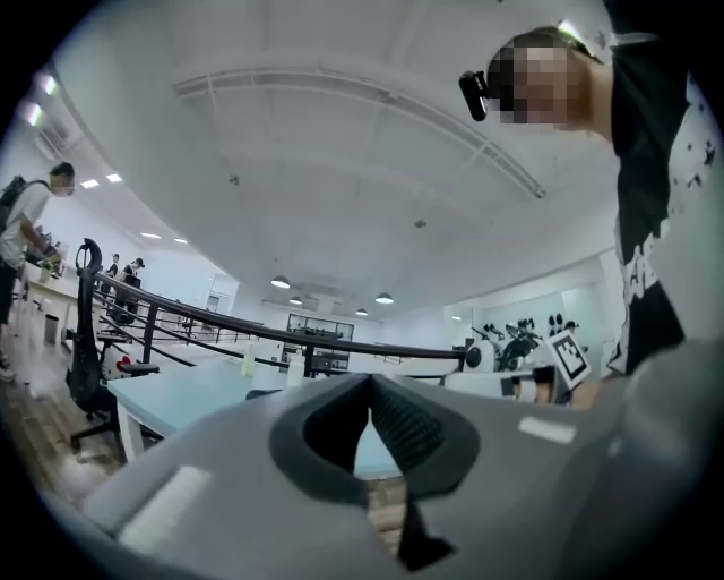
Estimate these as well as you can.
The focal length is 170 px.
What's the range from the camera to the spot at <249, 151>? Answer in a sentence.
Along the camera's viewing axis, the spot at <249, 151> is 6.8 ft out.
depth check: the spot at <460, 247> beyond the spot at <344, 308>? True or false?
False
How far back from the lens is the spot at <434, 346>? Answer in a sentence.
The distance between the lens and the spot at <434, 346> is 14.8 ft.
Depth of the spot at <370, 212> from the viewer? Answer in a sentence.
The picture puts the spot at <370, 212> at a depth of 11.2 ft.
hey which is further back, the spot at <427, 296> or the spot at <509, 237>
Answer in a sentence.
Of the spot at <427, 296> and the spot at <509, 237>, the camera is farther from the spot at <427, 296>.
